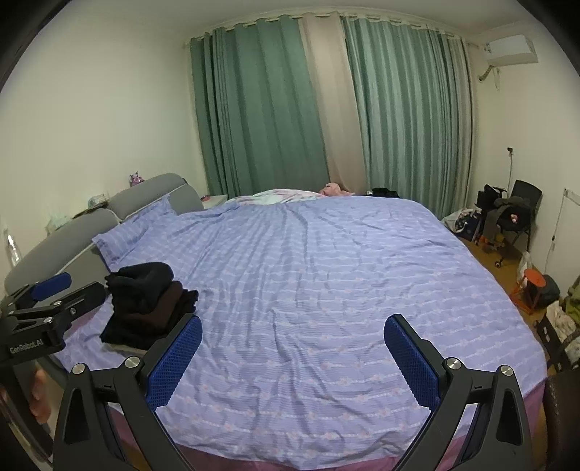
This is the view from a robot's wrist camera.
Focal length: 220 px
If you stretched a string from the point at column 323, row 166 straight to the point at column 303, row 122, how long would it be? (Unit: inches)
Approximately 20.9 inches.
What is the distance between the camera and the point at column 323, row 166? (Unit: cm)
Approximately 230.7 centimeters.
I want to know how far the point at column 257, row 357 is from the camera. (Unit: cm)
Approximately 56.1 centimeters.
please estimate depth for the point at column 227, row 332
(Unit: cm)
Approximately 64.8 centimeters.
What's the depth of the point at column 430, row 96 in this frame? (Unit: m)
Approximately 1.649 meters.
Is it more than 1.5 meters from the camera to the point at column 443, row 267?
No.
